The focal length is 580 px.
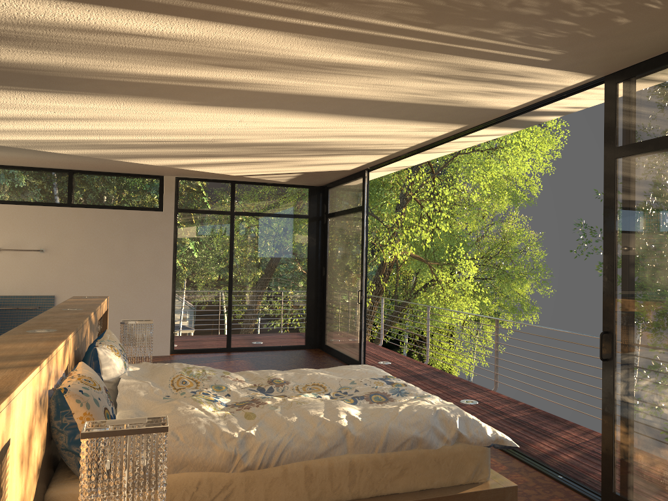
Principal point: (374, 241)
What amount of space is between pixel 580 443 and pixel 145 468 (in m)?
3.60

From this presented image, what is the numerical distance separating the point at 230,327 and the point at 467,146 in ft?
14.4

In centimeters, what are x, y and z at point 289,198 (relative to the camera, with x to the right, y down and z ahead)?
(-127, -65, 870)

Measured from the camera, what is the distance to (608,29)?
95.9 inches

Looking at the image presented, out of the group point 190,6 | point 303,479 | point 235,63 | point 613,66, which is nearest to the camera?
point 190,6

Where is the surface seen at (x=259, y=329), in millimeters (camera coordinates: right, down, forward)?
(-1687, 1286, 8497)

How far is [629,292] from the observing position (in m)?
3.16

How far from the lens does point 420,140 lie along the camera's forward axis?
5151mm

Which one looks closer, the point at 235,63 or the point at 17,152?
the point at 235,63

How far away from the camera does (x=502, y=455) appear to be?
4116 mm

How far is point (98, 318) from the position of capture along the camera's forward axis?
4.49 m

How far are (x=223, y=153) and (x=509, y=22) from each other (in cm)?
287

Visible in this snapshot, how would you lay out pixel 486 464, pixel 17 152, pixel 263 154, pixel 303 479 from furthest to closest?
pixel 263 154 > pixel 17 152 > pixel 486 464 > pixel 303 479

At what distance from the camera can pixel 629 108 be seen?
319 centimetres

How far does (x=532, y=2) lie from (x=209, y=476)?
225 cm

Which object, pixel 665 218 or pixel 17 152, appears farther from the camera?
pixel 17 152

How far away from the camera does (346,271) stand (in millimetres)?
7704

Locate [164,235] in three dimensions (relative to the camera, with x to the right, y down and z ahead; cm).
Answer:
(-289, -9, 795)

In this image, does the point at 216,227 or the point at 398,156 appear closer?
the point at 398,156

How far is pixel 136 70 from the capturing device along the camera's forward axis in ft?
7.21

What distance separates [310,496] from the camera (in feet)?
8.48

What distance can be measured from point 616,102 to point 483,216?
18104 mm

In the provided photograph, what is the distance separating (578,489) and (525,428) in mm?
1268
